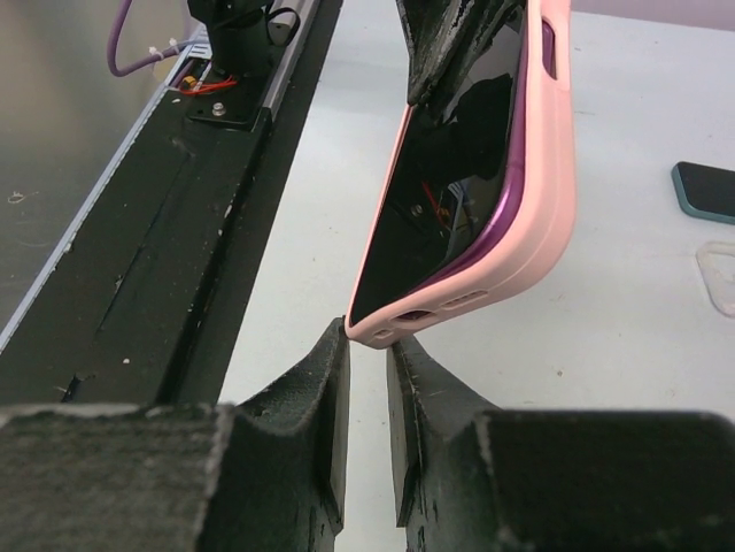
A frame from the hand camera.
**distance from camera to pixel (120, 384)? A rough figure will do. Tell me briefly.**
About 31 centimeters from the camera.

**distance from camera to pixel (708, 223)? A rough figure will do. Tell me briefly.**
About 44 centimeters from the camera.

**distance from camera to pixel (278, 419)? A rough figure will do. Tell me briefly.**
About 7 centimeters from the camera.

**distance from camera to pixel (383, 269)? A rough figure will do. Tell me briefly.**
About 12 centimeters from the camera.

**distance from camera to pixel (655, 106)? A rough figure will do. Tell me briefly.**
About 54 centimeters from the camera.

**distance from camera to pixel (389, 257)? A rough figure will do. Tell me briefly.**
About 12 centimeters from the camera.

